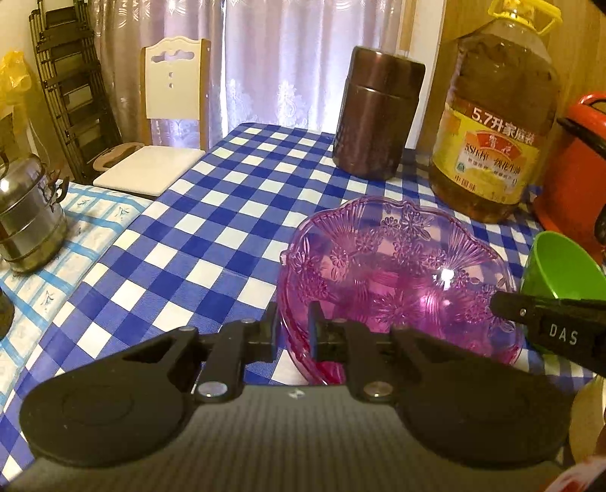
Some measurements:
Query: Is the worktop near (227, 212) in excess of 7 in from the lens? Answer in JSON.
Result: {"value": true}
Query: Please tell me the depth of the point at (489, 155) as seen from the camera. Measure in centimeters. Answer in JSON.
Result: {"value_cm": 29.2}
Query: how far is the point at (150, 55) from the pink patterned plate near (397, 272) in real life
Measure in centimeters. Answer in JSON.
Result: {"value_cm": 137.3}
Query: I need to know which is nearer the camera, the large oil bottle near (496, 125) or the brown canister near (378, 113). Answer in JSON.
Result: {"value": "large oil bottle"}
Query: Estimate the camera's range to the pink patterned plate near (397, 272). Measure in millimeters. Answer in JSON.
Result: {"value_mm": 235}
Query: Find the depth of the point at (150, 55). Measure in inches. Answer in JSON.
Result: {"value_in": 38.1}
